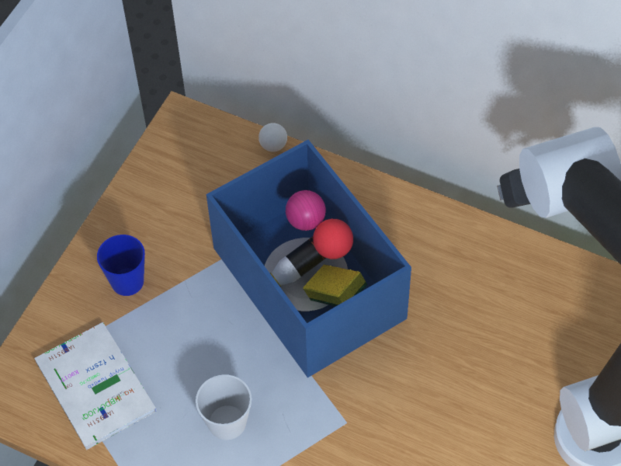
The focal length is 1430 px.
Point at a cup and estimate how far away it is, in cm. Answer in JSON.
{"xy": [123, 263], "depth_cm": 245.4}
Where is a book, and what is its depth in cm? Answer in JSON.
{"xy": [95, 385], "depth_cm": 233.5}
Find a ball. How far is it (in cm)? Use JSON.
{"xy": [305, 210], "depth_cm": 234.1}
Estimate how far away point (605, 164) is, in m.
1.97
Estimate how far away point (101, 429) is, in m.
2.29
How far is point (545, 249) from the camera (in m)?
2.48
